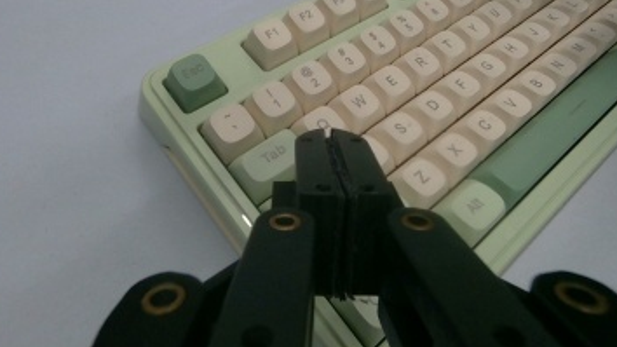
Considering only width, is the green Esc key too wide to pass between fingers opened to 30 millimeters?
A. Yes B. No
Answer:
B. No
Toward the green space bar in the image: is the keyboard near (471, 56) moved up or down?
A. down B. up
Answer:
A. down
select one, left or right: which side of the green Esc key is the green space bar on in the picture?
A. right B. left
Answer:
A. right
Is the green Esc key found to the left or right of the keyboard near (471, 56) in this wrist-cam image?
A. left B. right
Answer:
A. left
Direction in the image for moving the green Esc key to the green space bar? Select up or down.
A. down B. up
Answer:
A. down
